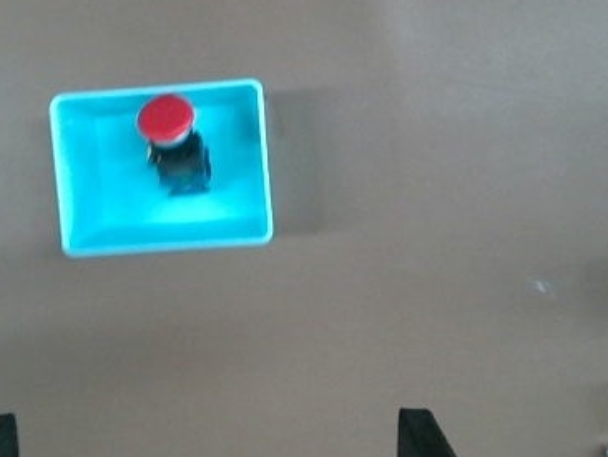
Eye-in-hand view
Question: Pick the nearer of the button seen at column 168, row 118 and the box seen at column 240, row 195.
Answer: the button

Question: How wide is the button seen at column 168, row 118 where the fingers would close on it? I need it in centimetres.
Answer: 4 centimetres

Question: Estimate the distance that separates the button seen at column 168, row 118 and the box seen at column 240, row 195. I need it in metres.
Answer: 0.10 metres

